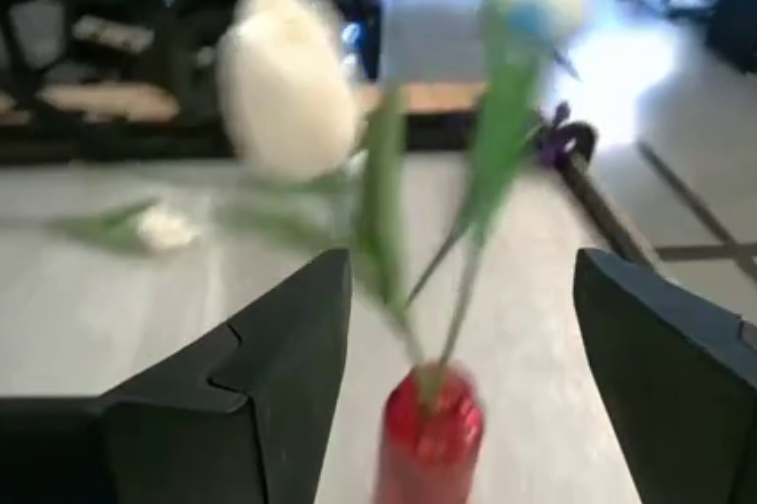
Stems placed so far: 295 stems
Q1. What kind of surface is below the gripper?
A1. A pale, whitish tabletop

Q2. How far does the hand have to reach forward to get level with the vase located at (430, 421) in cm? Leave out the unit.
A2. 11

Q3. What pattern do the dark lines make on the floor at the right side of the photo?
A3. A grid of tiles

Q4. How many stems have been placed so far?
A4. So far, 295 stems have been placed.

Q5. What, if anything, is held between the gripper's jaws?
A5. The gripper's jaws are open and don't appear to be holding anything.

